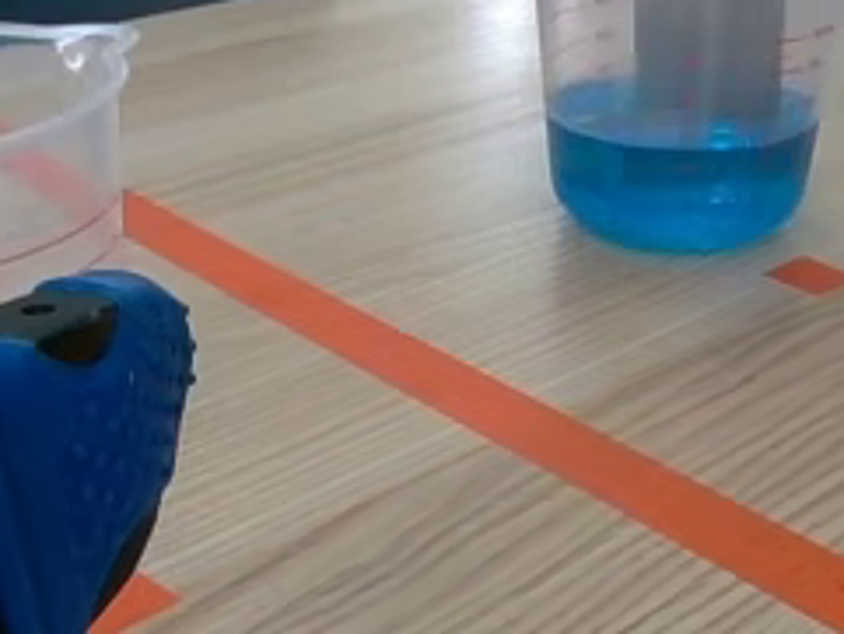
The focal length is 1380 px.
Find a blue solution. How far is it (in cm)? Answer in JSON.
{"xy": [646, 176], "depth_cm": 38.0}
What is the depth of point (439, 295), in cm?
37.3
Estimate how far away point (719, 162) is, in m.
0.377
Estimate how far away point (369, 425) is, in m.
0.311
